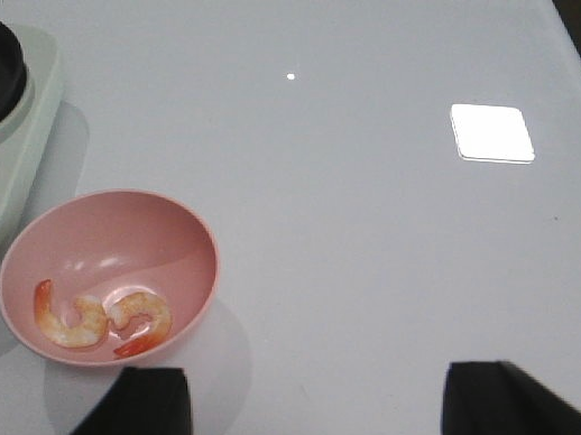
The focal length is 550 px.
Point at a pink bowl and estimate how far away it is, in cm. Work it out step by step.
Pixel: (109, 246)
Endpoints: (108, 191), (108, 364)
Apparent size = 364 - 191 = 173 px
Physical size ~ 11.9 cm
Distance = focal length * physical size / apparent size = 550 * 11.9 / 173 = 37.8 cm
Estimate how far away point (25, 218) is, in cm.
43.8
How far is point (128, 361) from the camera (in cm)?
31.8
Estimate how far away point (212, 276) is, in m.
0.361
